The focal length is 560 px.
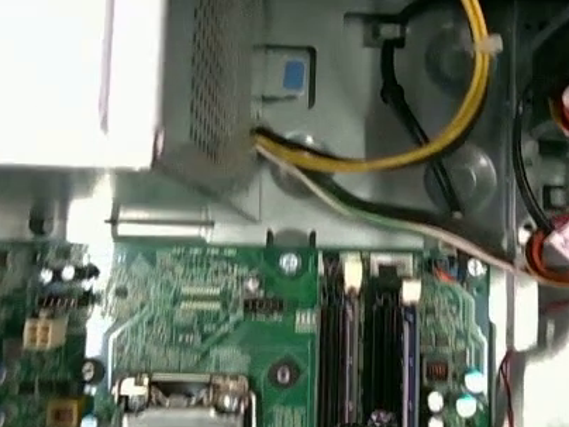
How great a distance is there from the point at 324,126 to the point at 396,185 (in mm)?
39

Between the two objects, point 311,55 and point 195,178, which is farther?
point 311,55

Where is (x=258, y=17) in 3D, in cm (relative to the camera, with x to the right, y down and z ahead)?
(-1.0, -7.4, 21.4)

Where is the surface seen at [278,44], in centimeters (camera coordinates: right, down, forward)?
(-0.2, -7.1, 23.7)

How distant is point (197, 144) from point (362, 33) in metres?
0.154

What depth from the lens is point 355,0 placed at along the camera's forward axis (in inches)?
9.33

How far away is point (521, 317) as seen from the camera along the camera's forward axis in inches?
8.61

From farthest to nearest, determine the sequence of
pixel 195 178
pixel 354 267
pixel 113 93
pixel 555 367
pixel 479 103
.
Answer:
1. pixel 555 367
2. pixel 354 267
3. pixel 479 103
4. pixel 195 178
5. pixel 113 93

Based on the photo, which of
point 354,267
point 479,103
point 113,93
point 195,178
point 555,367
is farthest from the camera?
point 555,367

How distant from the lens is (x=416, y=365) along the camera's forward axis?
0.183m

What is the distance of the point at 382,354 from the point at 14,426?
144 mm

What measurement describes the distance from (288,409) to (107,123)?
16.3cm

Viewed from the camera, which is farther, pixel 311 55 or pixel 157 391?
pixel 311 55

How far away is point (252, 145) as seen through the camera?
0.663 ft

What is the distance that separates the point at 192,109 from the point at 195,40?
0.012m

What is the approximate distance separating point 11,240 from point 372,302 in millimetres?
143

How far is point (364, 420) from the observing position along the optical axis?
21.0 cm

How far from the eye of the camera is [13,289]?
0.733 feet

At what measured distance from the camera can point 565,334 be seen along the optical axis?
0.747ft

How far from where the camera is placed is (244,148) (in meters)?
0.179

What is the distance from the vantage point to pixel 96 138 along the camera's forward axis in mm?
80

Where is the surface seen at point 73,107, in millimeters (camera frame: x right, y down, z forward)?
(-29, -15, 81)

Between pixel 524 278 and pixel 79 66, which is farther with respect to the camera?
pixel 524 278
